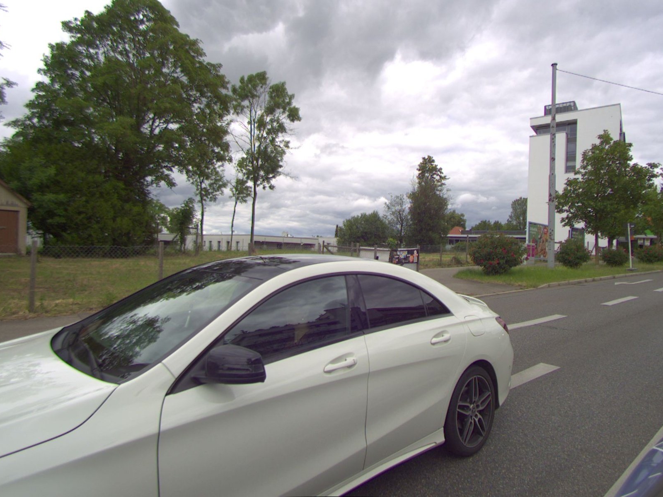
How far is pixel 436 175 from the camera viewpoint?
61627mm

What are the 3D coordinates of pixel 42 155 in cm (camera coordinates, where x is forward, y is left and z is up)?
(2083, 1456, 453)

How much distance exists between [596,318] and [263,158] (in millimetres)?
27908

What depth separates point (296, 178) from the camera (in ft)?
112

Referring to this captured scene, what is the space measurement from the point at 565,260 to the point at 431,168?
4166cm

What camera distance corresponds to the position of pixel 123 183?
1023 inches

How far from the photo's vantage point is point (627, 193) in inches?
975

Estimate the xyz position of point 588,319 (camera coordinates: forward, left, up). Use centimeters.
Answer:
(851, -534, -143)

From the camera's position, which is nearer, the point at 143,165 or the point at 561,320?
the point at 561,320

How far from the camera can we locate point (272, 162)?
102ft

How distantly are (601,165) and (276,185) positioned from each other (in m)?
23.0

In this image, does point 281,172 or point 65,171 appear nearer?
point 65,171

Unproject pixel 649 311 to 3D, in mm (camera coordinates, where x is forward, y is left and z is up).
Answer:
(9660, -7529, -1428)

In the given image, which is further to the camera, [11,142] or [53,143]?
[53,143]

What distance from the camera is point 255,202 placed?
33.3 meters

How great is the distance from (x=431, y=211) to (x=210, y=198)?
32114 millimetres

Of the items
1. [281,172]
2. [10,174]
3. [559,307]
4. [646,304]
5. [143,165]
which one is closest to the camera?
[559,307]

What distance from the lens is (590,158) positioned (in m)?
27.6

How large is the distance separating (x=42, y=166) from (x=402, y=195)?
46746mm

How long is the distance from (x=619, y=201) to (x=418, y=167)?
129 feet

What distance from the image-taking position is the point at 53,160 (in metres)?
20.6

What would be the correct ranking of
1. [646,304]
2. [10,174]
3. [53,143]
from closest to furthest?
[646,304], [10,174], [53,143]

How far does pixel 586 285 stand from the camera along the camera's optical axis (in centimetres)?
1596
